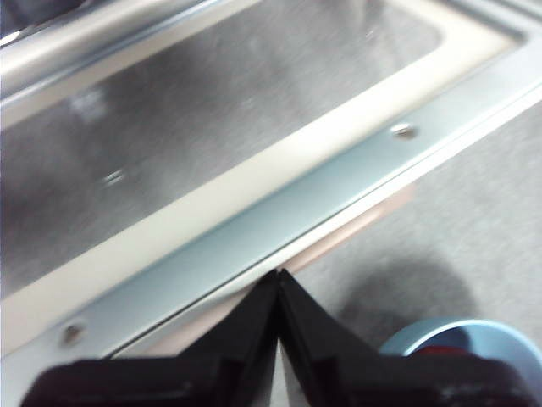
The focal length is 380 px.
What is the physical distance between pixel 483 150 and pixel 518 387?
268 millimetres

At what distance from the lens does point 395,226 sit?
27.1cm

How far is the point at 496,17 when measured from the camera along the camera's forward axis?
6.57 inches

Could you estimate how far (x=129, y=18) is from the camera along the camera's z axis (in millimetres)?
234

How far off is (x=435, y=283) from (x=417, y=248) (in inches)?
1.14

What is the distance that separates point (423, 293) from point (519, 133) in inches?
5.54

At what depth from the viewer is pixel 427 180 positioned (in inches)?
10.87

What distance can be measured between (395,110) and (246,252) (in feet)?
0.261

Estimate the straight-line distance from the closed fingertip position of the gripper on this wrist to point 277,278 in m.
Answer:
0.006

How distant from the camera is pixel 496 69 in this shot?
141 mm

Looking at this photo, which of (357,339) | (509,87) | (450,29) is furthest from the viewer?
(450,29)

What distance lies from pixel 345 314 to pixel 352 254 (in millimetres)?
41

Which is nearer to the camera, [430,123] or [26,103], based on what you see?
[430,123]

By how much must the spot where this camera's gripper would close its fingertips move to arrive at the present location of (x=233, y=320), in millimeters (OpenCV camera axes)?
(-12, -1, -29)

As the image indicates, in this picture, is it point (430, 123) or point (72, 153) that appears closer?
point (430, 123)

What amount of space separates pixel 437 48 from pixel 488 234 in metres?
0.171

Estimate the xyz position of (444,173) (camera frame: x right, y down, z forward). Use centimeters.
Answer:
(12.0, -2.2, 27.8)

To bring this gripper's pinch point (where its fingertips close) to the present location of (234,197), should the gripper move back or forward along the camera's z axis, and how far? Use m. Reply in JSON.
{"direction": "forward", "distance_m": 0.018}

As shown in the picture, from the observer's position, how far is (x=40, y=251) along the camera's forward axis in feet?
0.721

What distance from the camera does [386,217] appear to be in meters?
0.270

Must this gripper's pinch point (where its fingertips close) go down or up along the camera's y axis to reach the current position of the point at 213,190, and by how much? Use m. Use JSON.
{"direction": "up", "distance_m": 0.035}

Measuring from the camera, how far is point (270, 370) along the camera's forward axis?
4.26 inches

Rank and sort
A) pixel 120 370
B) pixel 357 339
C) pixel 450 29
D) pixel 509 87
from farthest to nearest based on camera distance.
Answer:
pixel 450 29, pixel 509 87, pixel 357 339, pixel 120 370

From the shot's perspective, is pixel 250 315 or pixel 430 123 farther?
pixel 430 123

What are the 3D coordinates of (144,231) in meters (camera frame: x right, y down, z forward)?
(-0.049, 0.010, 0.141)

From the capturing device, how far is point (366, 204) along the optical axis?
0.127 meters

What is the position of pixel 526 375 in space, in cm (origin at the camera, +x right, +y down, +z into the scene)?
(15.2, 10.4, 23.5)
